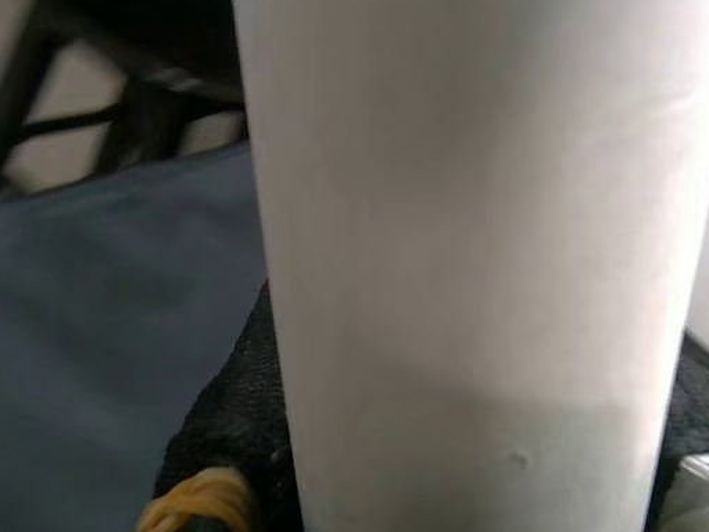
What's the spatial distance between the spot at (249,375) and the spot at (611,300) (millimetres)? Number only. 40
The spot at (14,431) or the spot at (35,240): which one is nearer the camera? spot at (14,431)
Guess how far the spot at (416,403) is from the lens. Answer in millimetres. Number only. 56
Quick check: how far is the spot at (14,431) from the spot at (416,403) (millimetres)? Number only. 178
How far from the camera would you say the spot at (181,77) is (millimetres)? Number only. 473
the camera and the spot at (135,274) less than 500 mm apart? Yes.
